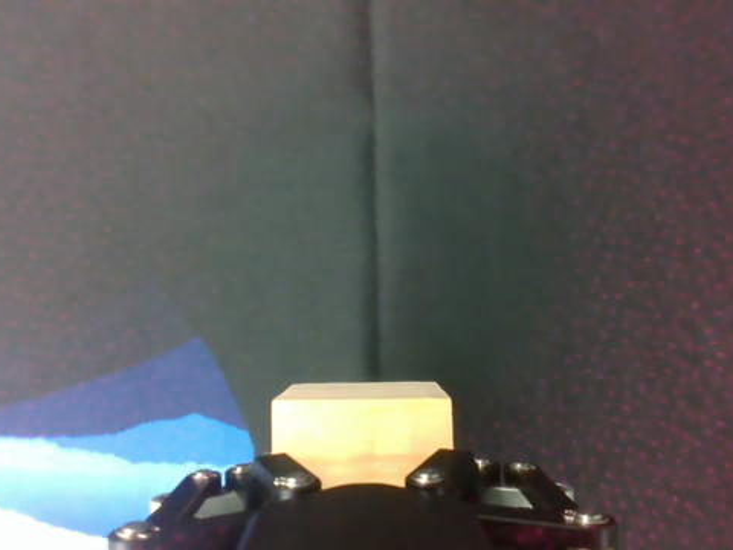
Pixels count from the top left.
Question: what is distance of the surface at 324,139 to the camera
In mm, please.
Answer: Its depth is about 331 millimeters.

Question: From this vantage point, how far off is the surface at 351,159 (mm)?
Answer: That's 330 millimeters.

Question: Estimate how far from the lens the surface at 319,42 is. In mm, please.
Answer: Depth: 334 millimeters.

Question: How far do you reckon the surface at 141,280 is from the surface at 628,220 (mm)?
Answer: About 233 millimeters, straight-line.

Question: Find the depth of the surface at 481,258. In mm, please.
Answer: The camera is 327 millimeters from the surface at 481,258.

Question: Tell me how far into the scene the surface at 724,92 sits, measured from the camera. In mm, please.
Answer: Somewhere near 330 millimeters.

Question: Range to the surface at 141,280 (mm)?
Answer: It's about 328 millimeters away.

